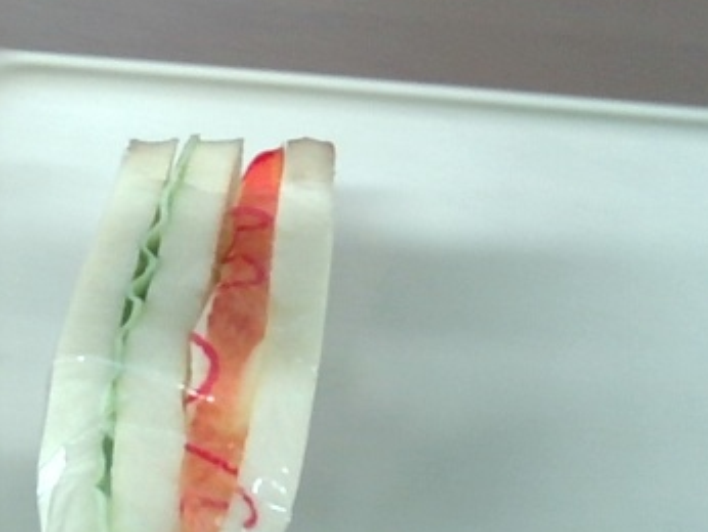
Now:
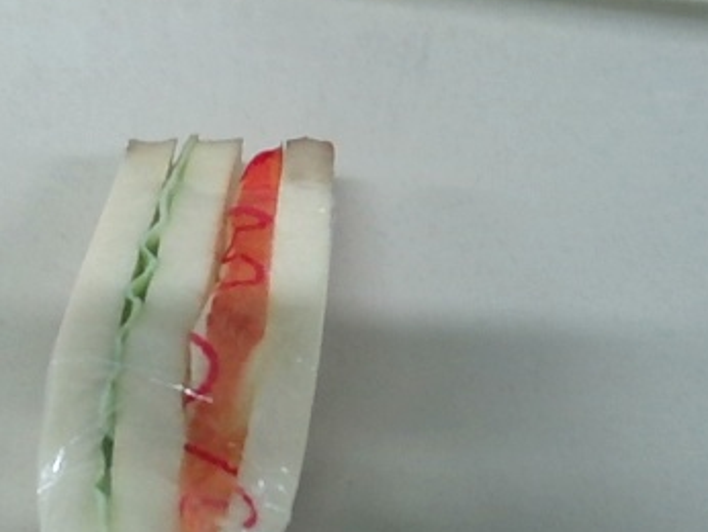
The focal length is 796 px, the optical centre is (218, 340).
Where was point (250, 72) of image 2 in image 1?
[512, 191]
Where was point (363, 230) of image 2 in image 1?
[593, 311]
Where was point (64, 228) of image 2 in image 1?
[357, 313]
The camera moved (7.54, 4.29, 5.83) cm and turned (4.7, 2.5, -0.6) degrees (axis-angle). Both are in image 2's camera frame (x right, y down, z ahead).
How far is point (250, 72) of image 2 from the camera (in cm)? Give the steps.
In image 1: (512, 191)
Lens distortion: small
Without the rotation = (512, 191) rotated by (-4.7, -2.5, 0.6) degrees = (471, 262)
Parallax in x = 471 - 250 = 221 px
Pixels from centre = 471 - 218 = 253 px
Depth = (focal length · move right - pixels from centre · move ahead) / parallax = (796 · 7.54 - 253 · 5.83) / 221 = (6001.84 - 1474.99) / 221 = 4526.85 / 221 = 20.5 cm
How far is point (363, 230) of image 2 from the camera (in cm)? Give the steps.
In image 1: (593, 311)
Lens distortion: small
Without the rotation = (593, 311) rotated by (-4.7, -2.5, 0.6) degrees = (552, 380)
Parallax in x = 552 - 363 = 189 px
Pixels from centre = 552 - 218 = 334 px
Depth = (focal length · move right - pixels from centre · move ahead) / parallax = (796 · 7.54 - 334 · 5.83) / 189 = (6001.84 - 1947.22) / 189 = 4054.62 / 189 = 21.5 cm
